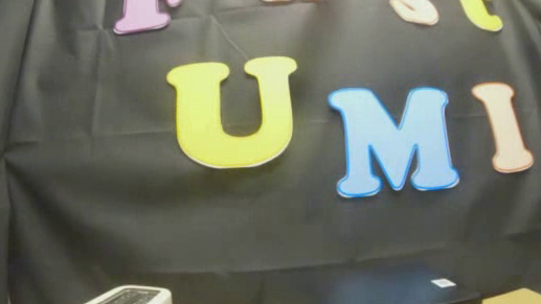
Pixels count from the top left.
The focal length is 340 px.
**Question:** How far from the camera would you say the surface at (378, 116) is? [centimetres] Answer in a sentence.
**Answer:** The camera sees the surface at (378, 116) at a depth of 89.1 cm.

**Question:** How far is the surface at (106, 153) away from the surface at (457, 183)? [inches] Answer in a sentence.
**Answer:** The 3D distance between the surface at (106, 153) and the surface at (457, 183) comes to 38.6 in.

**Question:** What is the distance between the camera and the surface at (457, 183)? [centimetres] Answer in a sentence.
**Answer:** The camera is separated from the surface at (457, 183) by 85.0 cm.

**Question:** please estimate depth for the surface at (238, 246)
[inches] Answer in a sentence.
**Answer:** The estimated depth of the surface at (238, 246) from the camera is 31.1 in.

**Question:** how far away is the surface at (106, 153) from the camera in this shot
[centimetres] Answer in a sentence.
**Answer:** The range from the camera to the surface at (106, 153) is 80.8 cm.

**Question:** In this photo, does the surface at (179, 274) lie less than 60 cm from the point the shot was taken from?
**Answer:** no

